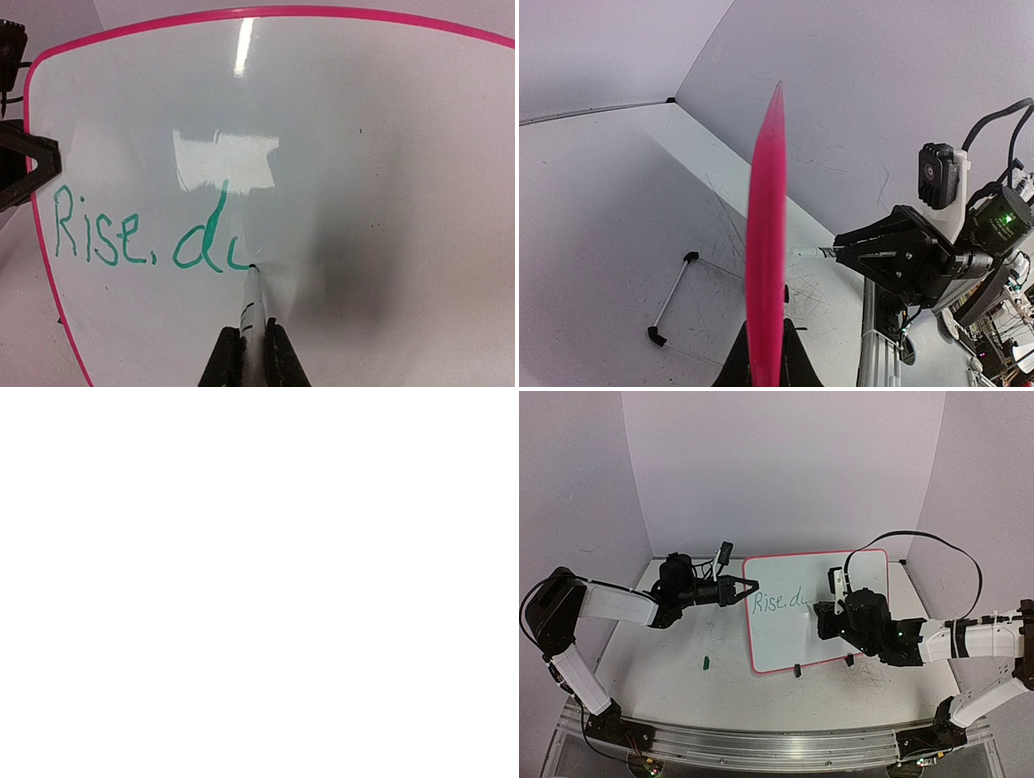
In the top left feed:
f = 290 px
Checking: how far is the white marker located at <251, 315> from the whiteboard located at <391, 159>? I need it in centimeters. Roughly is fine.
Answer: 9 centimeters.
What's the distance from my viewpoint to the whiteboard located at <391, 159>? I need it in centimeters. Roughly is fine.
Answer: 12 centimeters.
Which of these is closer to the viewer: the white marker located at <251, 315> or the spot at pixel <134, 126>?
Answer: The white marker located at <251, 315>.
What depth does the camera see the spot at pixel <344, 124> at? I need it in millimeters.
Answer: 122 millimeters.
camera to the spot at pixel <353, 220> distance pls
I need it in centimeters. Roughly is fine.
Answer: 13 centimeters.
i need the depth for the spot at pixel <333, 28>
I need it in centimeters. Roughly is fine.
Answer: 11 centimeters.
